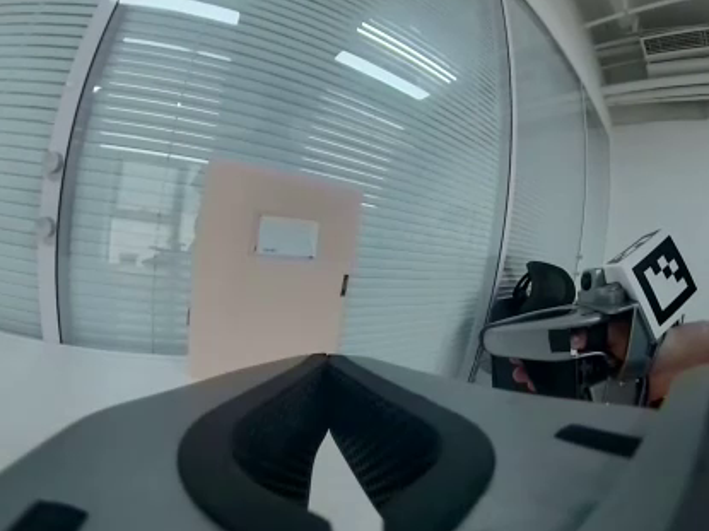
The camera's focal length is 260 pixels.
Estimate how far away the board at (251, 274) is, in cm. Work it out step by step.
Physical span: about 23.7 cm
Edges: (192, 266), (346, 288)
Apparent span = sqrt((346 - 192)^2 + (288 - 266)^2) = 156 px
Depth = focal length * physical span / apparent span = 260 * 23.7 / 156 = 39.5 cm
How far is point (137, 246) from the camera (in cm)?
36.4
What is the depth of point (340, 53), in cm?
48.6
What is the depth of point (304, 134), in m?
0.475
